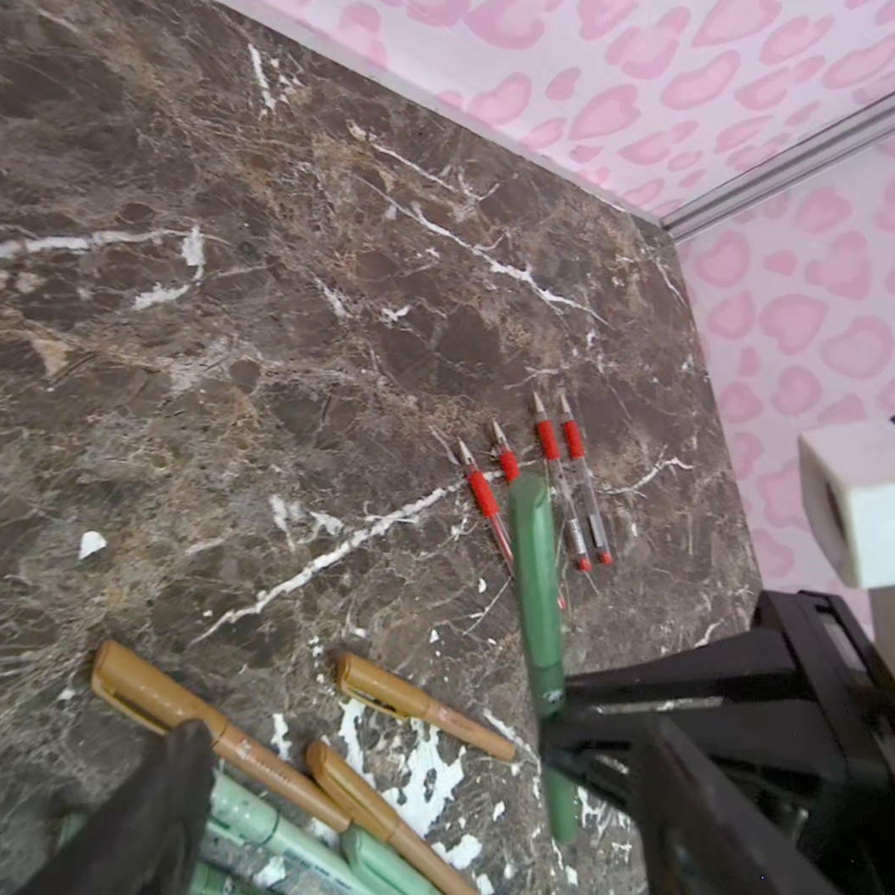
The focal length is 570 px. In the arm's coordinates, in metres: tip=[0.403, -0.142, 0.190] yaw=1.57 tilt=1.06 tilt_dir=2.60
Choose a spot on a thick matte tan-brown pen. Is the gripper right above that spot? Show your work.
Thick matte tan-brown pen: pixel (127, 681)
Where the gripper would land: (109, 703)
Gap right in the image ≈ 0.003 m
Gap up in the image ≈ 0.007 m
Image right, in the arm's axes = (cos(yaw), sin(yaw)) = (cos(1.57), sin(1.57)) = (0.001, 1.000)
Image up, in the arm's axes = (-sin(yaw), cos(yaw)) = (-1.000, 0.001)
Move = gap right * image right + gap up * image up = 0.003 * (0.001, 1.000) + 0.007 * (-1.000, 0.001) = (-0.007, 0.003) m
Target = tip + move = (0.403, -0.142) + (-0.007, 0.003) = (0.396, -0.139) m
Length of the move = sqrt((-0.007)^2 + 0.003^2) = 0.008 m
Lined up (within 0.02 m)? 0.008 < 0.02, so yes
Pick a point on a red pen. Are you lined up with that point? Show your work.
Red pen: pixel (546, 430)
Where the gripper would land: (109, 703)
Gap right in the image ≈ 0.286 m
Gap up in the image ≈ 0.174 m
Image right, in the arm's axes = (cos(yaw), sin(yaw)) = (cos(1.57), sin(1.57)) = (0.001, 1.000)
Image up, in the arm's axes = (-sin(yaw), cos(yaw)) = (-1.000, 0.001)
Move = gap right * image right + gap up * image up = 0.286 * (0.001, 1.000) + 0.174 * (-1.000, 0.001) = (-0.174, 0.286) m
Target = tip + move = (0.403, -0.142) + (-0.174, 0.286) = (0.229, 0.144) m
Length of the move = sqrt((-0.174)^2 + 0.286^2) = 0.335 m
Lined up (within 0.02 m)? 0.335 >= 0.02, so no
